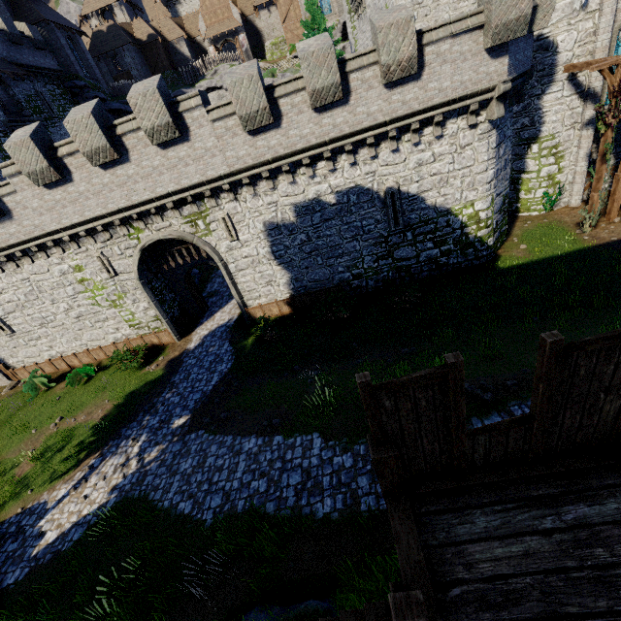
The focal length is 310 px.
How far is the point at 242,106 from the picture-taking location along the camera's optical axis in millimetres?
12602

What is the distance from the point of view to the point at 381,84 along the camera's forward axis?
1271cm

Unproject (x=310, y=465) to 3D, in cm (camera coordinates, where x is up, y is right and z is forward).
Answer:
(-463, 1, 930)

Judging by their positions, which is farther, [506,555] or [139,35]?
[139,35]

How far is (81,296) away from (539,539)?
22.2 meters

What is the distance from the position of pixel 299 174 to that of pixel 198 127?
15.6 feet

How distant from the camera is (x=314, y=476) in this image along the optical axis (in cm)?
894

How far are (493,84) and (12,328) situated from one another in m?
29.1

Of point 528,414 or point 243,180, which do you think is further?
point 243,180

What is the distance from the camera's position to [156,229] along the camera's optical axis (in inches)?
641

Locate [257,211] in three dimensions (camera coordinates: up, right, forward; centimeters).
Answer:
(509, -271, 1588)

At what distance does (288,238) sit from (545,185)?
1647 cm

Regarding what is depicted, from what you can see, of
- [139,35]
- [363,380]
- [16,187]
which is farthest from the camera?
[139,35]

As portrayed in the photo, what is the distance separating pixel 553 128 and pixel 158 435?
2621 cm

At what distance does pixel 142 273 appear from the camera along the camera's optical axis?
57.7 ft

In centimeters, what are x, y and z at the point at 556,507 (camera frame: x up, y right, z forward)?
(-241, 300, 379)

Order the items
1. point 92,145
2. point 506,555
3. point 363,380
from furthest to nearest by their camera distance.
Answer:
point 92,145 → point 506,555 → point 363,380

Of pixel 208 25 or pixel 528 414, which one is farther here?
pixel 208 25

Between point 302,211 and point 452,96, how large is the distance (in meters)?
7.98

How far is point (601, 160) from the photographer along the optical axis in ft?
50.5

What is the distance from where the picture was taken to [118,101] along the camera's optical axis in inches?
1543

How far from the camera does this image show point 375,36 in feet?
38.7

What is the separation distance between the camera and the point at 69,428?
52.4ft
